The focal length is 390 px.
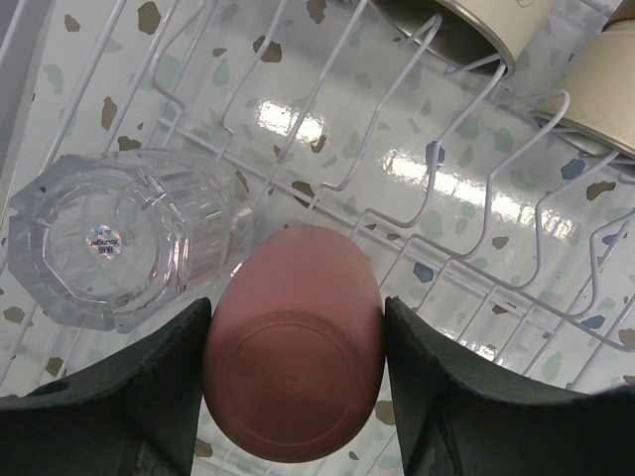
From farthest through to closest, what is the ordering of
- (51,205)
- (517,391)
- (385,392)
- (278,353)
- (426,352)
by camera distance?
(385,392) → (51,205) → (278,353) → (426,352) → (517,391)

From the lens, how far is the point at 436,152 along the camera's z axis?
9.55 inches

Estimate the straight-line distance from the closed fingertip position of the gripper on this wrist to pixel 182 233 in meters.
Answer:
0.054

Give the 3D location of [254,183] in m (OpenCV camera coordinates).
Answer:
(-0.044, -0.037, 0.248)

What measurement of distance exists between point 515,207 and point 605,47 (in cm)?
10.6

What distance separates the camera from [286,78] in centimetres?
23.9

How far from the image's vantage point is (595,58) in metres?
0.161

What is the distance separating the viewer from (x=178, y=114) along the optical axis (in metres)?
0.243

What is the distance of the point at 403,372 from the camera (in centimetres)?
10.9

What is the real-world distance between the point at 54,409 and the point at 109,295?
0.307 feet

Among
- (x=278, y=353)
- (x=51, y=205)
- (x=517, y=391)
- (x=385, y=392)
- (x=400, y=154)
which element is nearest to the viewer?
(x=517, y=391)

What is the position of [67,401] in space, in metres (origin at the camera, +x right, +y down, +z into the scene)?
(-0.044, 0.028, 0.066)

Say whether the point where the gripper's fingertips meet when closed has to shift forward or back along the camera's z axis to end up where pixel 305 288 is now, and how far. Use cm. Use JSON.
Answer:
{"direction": "back", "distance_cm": 2.5}

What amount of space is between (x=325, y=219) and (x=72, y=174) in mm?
147

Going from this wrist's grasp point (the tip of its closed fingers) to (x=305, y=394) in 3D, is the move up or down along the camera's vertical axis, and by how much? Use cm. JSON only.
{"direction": "down", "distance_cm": 2.1}

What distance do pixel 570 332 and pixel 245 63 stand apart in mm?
275

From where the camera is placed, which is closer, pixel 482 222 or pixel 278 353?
pixel 278 353

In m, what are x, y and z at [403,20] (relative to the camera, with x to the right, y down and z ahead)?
(0.039, -0.109, 0.189)

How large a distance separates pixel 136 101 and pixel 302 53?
0.109 metres

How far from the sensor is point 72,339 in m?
0.264

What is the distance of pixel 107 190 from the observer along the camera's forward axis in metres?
0.137

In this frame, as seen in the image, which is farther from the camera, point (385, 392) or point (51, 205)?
point (385, 392)

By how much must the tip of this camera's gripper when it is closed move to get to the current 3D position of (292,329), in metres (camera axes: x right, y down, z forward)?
(-0.001, 0.001, -0.035)

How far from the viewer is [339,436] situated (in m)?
0.115

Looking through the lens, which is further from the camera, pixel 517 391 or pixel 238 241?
pixel 238 241

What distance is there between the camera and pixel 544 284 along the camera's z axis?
254 millimetres

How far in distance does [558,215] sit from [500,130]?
67 millimetres
